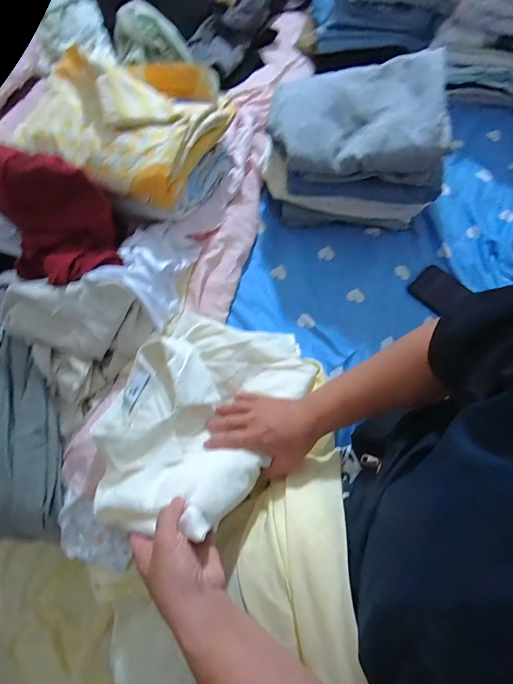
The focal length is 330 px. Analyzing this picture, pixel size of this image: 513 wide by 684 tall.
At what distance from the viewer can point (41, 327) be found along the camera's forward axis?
1.578 ft

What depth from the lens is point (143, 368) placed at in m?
0.478

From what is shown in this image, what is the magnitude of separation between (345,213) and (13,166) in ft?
1.772

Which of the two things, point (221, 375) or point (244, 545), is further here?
point (221, 375)

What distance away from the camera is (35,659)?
72.3cm

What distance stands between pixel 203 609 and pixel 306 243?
1.926 ft

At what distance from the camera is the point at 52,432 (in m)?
0.492

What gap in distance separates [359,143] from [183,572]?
590 millimetres

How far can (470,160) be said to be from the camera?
0.726m

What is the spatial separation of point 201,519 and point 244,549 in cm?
10.1

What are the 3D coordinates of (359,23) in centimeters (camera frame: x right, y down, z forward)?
(23.6, -72.9, 76.4)

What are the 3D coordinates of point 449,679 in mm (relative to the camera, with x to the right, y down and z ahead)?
(115, 202, 198)

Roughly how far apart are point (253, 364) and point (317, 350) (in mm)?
122

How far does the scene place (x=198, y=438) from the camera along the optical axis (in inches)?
18.52

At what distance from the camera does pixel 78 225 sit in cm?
53.7

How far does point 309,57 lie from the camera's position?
0.838 meters

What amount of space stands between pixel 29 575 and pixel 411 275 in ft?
3.584

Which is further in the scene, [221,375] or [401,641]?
[221,375]

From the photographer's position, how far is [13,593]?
2.553ft

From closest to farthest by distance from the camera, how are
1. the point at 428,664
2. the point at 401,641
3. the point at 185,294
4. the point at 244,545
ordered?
the point at 428,664, the point at 401,641, the point at 244,545, the point at 185,294

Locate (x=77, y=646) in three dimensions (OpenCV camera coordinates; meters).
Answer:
(-0.398, 0.678, 0.748)

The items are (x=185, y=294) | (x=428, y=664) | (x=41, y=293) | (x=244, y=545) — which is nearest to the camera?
(x=428, y=664)

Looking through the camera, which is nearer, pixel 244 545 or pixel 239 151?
pixel 244 545
